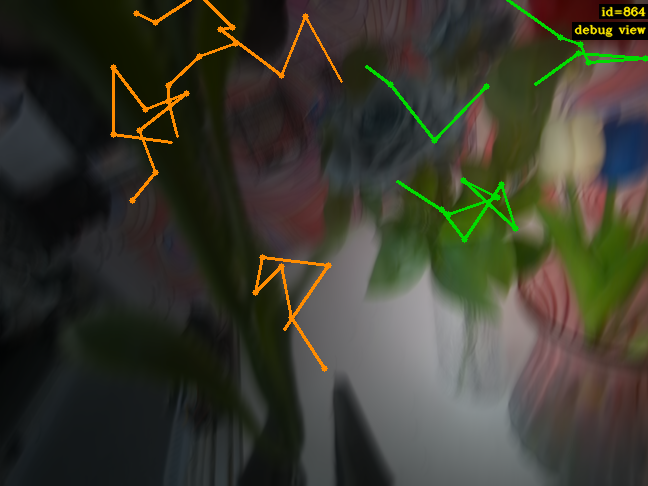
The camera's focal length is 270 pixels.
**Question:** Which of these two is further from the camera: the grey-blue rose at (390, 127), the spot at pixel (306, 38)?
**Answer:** I'd go with the spot at pixel (306, 38).

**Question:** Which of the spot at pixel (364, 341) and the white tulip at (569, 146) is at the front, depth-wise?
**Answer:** Going with the white tulip at (569, 146).

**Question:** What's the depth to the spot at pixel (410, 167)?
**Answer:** 19.7 cm from the camera.

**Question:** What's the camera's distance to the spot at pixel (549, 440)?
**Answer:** Its depth is about 26.3 cm.

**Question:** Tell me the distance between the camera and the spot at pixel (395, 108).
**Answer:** 19.8 cm.

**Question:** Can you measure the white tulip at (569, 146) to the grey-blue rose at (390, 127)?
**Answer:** It's about 11.6 cm.

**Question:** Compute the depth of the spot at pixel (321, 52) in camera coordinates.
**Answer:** Maybe 62.5 cm.

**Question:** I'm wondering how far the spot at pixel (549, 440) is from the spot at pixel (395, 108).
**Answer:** Roughly 31.5 cm.

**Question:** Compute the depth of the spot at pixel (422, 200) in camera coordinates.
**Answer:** Roughly 21.1 cm.

